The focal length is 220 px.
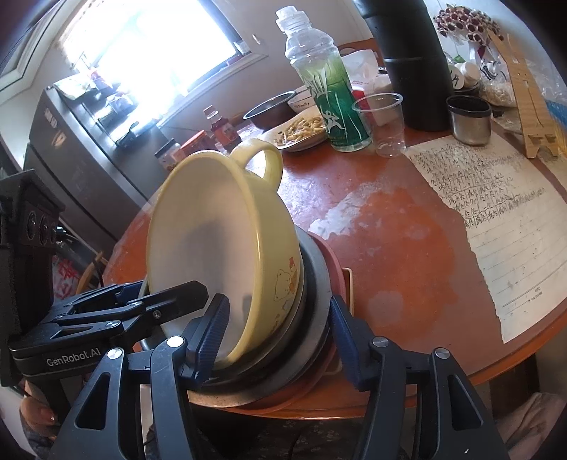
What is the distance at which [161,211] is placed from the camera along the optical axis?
0.429 ft

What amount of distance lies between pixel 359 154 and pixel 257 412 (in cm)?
31.4

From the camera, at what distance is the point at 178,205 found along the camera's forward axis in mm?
132

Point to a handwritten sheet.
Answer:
(496, 226)

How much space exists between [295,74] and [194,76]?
708 millimetres

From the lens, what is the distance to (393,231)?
0.587ft

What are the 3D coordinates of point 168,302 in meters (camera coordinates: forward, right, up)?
(0.110, -0.063, -0.034)

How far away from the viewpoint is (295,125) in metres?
0.43

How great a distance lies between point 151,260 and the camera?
136 mm

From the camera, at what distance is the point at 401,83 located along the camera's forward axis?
0.678 feet

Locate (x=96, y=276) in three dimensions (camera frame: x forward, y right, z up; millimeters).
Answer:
(1426, -1644, -307)

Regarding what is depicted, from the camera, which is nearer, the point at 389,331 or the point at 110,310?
the point at 110,310

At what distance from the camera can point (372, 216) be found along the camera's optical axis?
201 mm

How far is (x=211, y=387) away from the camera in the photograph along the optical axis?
99mm

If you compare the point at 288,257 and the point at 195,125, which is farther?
the point at 195,125

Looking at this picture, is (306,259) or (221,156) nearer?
(221,156)

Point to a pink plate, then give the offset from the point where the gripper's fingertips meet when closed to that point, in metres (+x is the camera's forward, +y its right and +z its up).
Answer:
(337, 279), offset (0.014, 0.038, 0.011)

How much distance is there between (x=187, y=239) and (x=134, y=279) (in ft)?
1.19

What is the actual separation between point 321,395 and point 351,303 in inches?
2.78
